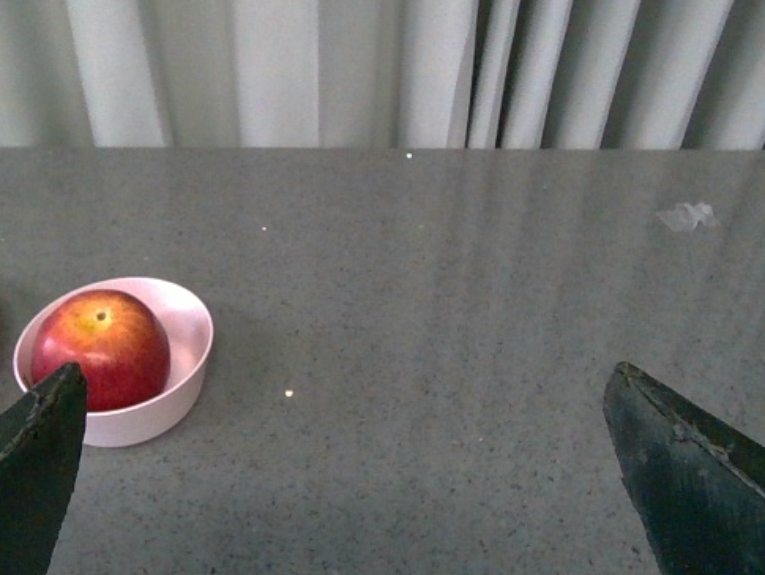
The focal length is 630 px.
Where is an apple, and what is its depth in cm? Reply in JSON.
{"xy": [106, 330], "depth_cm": 35.6}
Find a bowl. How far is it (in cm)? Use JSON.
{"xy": [186, 319], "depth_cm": 41.8}
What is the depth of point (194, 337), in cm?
41.3
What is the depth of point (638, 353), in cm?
43.9
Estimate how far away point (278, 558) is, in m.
0.317
